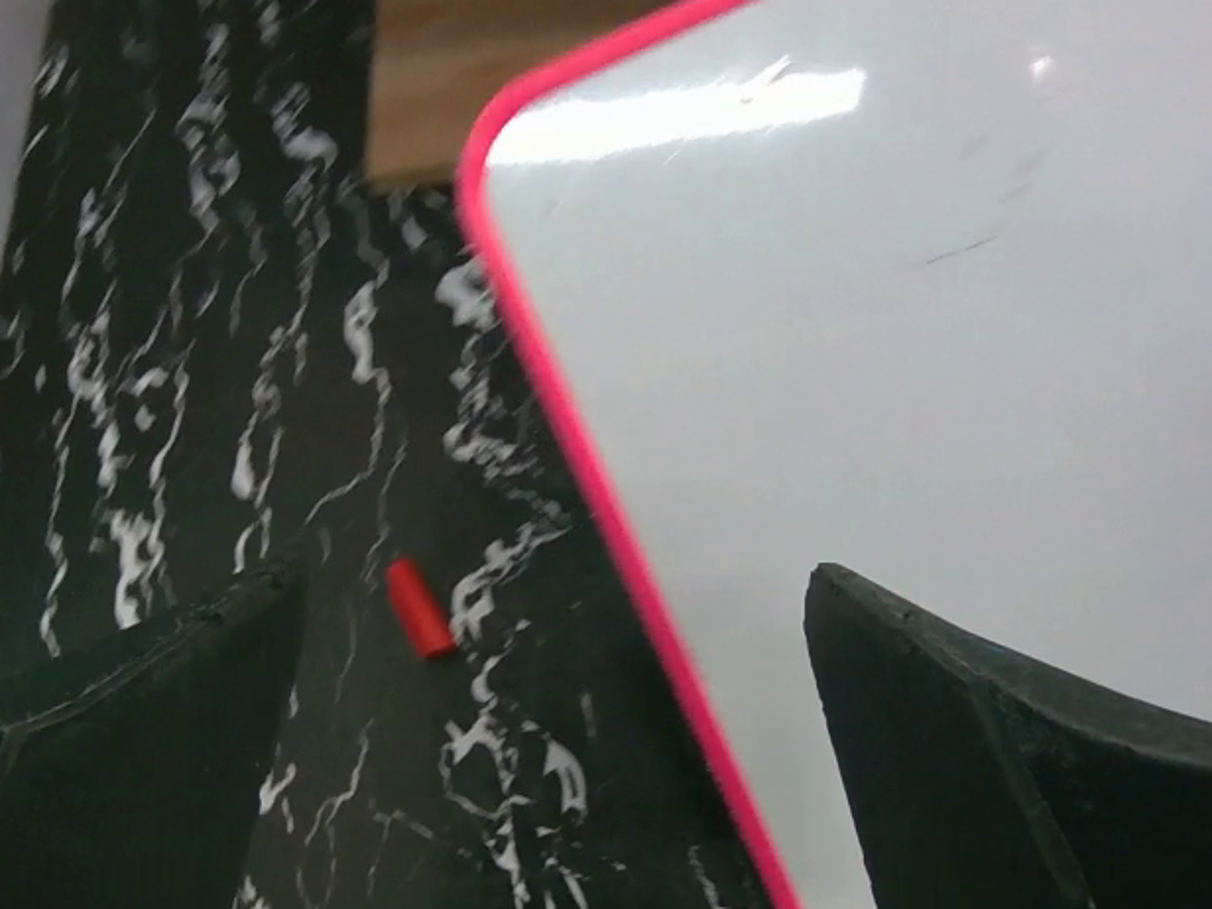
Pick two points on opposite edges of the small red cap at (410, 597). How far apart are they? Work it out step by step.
Real size ~ 4.1 cm
Edges: (392, 563), (440, 653)
Size in pixels = sqrt((440 - 392)**2 + (653 - 563)**2) = 102 px
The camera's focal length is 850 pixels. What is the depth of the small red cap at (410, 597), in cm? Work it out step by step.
Depth = focal length * real size / size in pixels = 850 * 4.1 / 102 = 34.2 cm
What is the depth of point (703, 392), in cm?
19.4
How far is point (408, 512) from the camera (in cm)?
35.6
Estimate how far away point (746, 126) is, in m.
0.187
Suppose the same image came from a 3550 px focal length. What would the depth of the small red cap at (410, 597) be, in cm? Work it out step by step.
Depth = focal length * real size / size in pixels = 3550 * 4.1 / 102 = 142.7 cm
